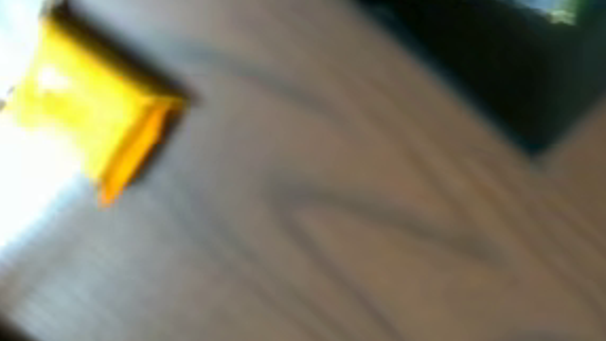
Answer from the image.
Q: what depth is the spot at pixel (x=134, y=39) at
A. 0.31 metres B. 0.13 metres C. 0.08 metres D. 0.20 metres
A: A
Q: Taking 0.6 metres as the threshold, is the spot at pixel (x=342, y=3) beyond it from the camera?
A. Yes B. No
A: B
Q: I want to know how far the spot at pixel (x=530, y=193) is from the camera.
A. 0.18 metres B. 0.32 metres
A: B
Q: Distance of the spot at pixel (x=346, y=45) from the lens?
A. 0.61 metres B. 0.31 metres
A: B
